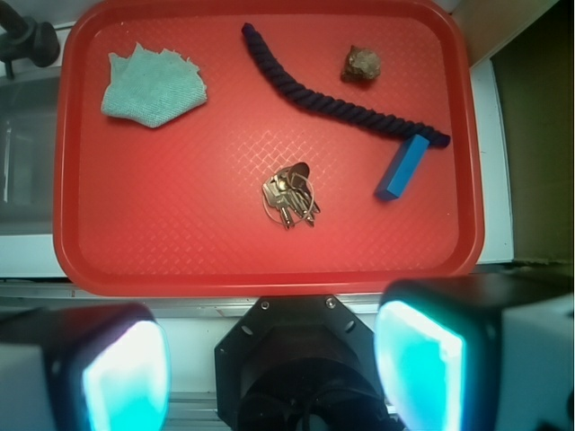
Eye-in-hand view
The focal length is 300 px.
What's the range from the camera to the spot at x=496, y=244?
29.9 cm
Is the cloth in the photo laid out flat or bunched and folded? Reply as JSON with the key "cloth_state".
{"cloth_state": "bunched and folded"}
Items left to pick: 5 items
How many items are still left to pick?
There are 5 items left to pick.
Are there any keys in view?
Yes, a bunch on a ring.
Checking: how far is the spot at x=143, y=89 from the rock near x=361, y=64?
21.0 cm
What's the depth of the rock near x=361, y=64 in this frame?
26.8 cm
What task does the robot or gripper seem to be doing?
Picking up or sorting small objects on a tray.
